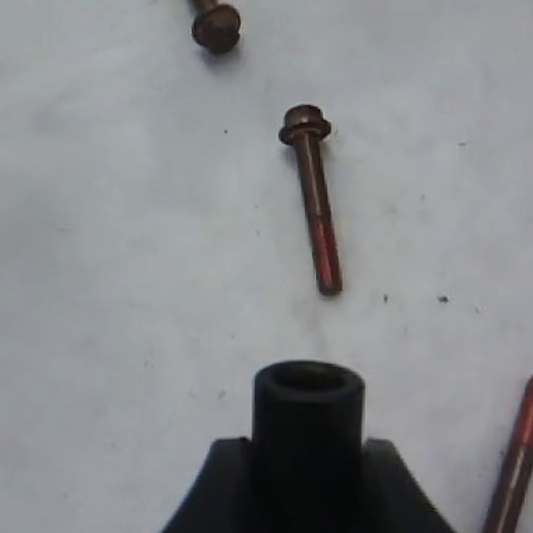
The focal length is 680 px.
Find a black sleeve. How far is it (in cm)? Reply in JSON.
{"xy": [308, 434], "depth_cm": 10.6}
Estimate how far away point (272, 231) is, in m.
0.265
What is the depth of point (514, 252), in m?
0.263
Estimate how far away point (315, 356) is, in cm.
25.3
